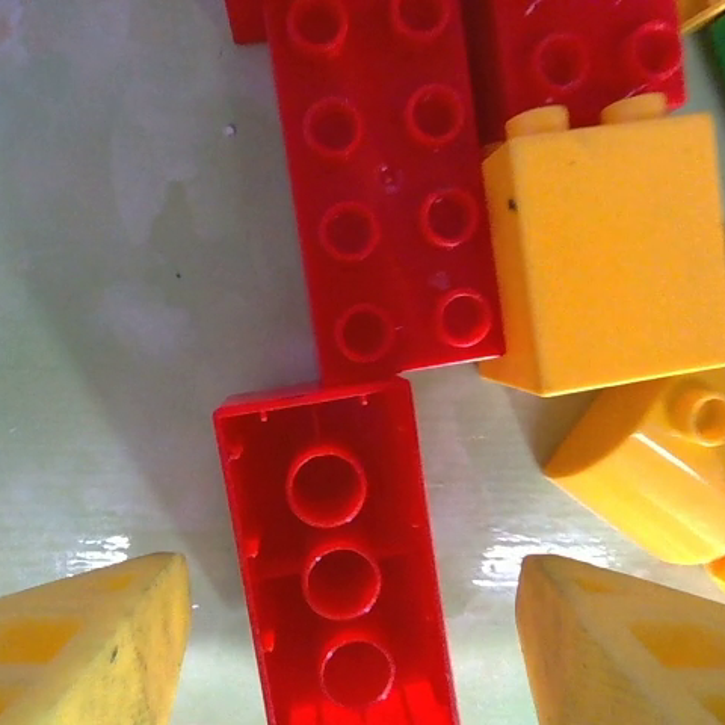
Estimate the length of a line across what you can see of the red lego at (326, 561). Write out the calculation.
Real size ≈ 3.1 cm
Edges: (242, 574), (430, 547)
Apparent size = sqrt((430 - 242)^2 + (574 - 547)^2) = 190 px
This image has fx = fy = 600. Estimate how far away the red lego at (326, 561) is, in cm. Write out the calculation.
Distance from the camera = focal length * real size / apparent size = 600 * 3.1 / 190 = 9.8 cm
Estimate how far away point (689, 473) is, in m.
0.105
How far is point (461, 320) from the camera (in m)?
0.097
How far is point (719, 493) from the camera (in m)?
0.106
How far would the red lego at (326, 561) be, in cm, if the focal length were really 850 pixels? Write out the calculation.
Distance from the camera = focal length * real size / apparent size = 850 * 3.1 / 190 = 13.9 cm
